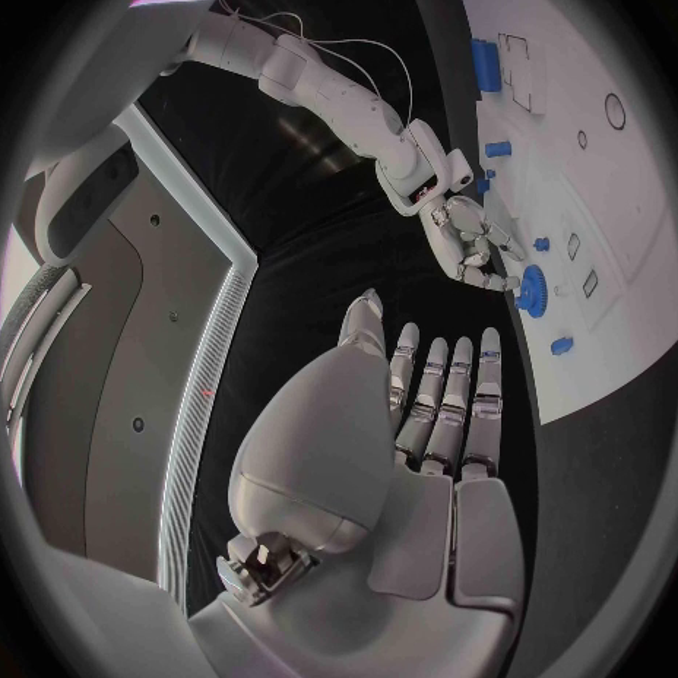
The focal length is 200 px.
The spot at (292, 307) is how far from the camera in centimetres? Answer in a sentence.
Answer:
The spot at (292, 307) sits about 106.2 centimeters away.
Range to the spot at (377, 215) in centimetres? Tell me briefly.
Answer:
Estimated at 100.5 centimeters.
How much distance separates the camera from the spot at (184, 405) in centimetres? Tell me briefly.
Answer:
Looks like 97.0 centimeters.
